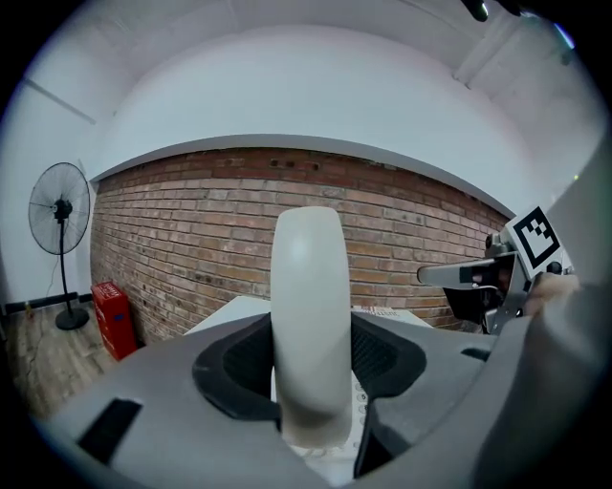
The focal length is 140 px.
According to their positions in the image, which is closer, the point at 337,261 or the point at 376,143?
the point at 337,261

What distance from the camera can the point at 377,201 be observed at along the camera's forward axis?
2.032 ft

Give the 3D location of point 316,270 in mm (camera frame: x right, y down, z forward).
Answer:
(6, 15, 80)

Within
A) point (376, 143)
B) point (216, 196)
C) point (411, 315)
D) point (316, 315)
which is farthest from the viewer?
point (216, 196)

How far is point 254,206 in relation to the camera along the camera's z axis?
621mm

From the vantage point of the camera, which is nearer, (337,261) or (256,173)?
(337,261)

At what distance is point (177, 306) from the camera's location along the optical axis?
61.1 centimetres

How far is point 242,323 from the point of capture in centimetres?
6.6

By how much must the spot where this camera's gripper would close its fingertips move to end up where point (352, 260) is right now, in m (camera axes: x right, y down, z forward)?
(0.190, 0.018, 0.503)

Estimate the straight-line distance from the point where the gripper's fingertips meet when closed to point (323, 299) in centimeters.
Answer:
4.4

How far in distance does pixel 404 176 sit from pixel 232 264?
3.115 feet

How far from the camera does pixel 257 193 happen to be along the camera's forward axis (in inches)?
24.51

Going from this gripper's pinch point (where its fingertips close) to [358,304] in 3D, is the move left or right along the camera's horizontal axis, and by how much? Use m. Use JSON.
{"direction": "right", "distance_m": 0.223}

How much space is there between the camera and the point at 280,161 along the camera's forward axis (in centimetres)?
62.5

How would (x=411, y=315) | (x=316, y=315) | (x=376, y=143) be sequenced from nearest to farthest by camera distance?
(x=316, y=315) → (x=376, y=143) → (x=411, y=315)

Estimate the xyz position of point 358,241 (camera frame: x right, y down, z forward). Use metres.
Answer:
(0.224, -0.013, 0.615)

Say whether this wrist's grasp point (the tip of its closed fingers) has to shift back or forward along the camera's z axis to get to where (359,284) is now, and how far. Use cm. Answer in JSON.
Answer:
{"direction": "forward", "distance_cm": 50.0}

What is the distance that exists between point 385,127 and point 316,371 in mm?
780

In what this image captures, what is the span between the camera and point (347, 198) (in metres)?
0.620

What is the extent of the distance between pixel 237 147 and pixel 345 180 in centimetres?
57.7

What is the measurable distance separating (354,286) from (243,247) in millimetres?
522

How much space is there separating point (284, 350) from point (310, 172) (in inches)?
26.70

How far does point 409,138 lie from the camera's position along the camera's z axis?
474 mm

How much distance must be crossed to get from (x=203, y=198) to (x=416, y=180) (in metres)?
1.108

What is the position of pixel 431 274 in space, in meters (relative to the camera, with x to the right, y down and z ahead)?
(0.171, 0.042, 0.160)

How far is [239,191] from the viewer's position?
62.4 centimetres
